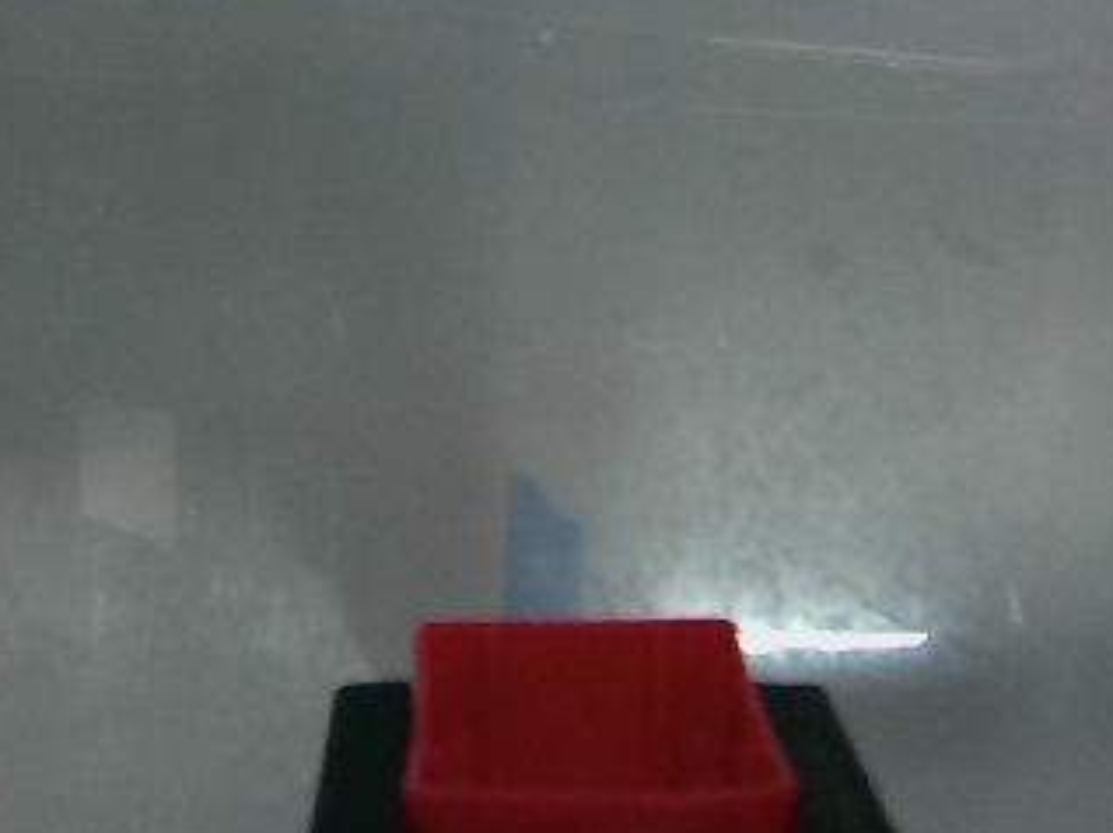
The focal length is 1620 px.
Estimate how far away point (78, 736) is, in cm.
20.2
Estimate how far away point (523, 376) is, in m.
0.204
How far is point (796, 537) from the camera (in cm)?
20.9
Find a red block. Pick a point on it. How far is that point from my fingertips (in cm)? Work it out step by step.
Where the fingertips would meet: pixel (596, 767), depth ≈ 16.0 cm
Red block: pixel (596, 771), depth ≈ 14.2 cm
Forward = object depth − fingertip depth = 14.2 − 16.0 = -1.8 cm
Right of the fingertips ≈ -0.1 cm
Down from the fingertips ≈ -0.6 cm
Distance = √(forward² + right² + down²) = √((-1.8)² + (-0.1)² + (-0.6)²) = 1.9 cm
